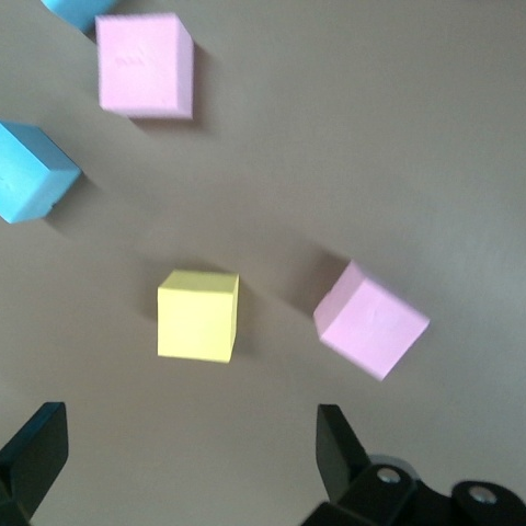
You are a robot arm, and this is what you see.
If this photo were mirrored by mistake, on which side of the block at (15, 169) would the pink cube at (145, 49) appear, right or left? left
Horizontally speaking, is the block at (15, 169) between the pink cube at (145, 49) and the right edge of the image? no
Turn the image upside down: which of the pink cube at (145, 49) or the block at (15, 169) would now appear lower? the pink cube
